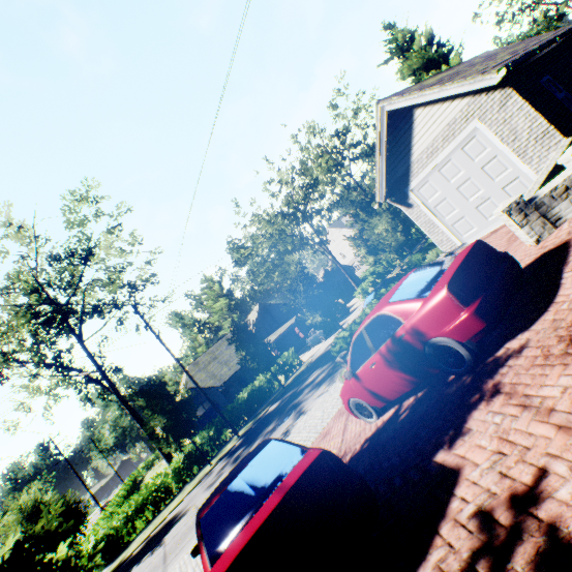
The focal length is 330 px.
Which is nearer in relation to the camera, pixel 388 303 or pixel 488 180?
pixel 388 303

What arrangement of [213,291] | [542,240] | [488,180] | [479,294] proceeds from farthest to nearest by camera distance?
[213,291] → [488,180] → [542,240] → [479,294]

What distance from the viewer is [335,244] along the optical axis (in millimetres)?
65817

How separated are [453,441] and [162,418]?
21.0 meters

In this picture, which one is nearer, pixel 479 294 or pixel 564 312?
pixel 564 312

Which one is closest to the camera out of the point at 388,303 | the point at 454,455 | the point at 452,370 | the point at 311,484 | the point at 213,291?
the point at 311,484

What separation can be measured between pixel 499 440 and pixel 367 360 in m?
3.16

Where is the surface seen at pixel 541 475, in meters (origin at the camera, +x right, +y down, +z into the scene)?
(2.00, 1.47, 2.64)

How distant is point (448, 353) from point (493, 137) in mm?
8345

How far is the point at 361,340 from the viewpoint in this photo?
649 centimetres

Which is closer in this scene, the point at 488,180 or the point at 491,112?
the point at 491,112

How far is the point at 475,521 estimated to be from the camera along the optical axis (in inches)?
111

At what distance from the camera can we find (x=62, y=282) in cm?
2337

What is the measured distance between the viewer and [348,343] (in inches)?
533

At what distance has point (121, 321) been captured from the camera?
88.5ft

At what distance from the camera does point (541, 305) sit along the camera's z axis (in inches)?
177

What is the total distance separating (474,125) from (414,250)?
2931 centimetres

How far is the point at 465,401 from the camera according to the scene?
4.37m

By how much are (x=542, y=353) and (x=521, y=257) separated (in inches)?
136

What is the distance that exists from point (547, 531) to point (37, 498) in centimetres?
2402

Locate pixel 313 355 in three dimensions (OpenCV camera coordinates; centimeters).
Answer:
(244, 595, 2899)

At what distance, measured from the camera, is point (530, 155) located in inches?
373

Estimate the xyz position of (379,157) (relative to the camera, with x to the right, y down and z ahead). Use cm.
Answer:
(349, -482, 1215)
